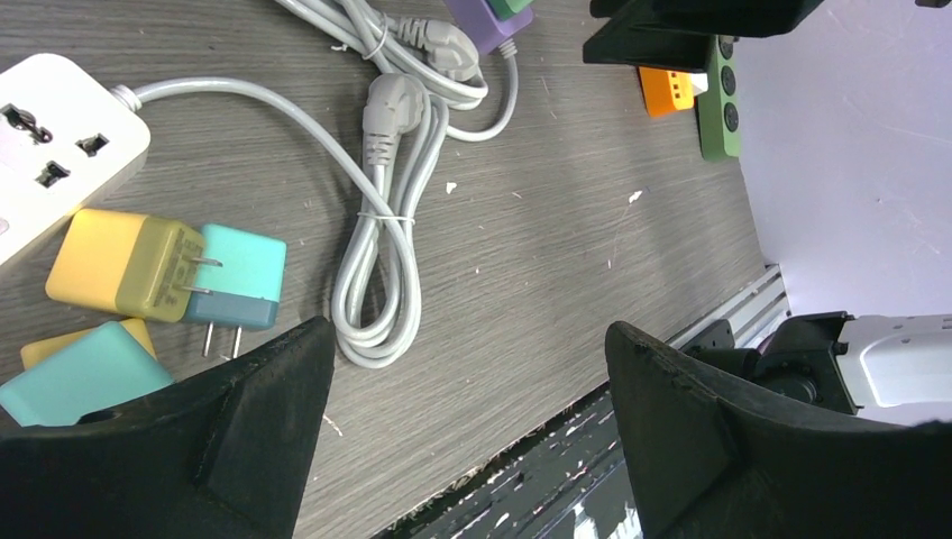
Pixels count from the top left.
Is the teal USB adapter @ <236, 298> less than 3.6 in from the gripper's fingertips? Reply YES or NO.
NO
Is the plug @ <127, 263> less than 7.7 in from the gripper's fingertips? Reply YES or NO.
YES
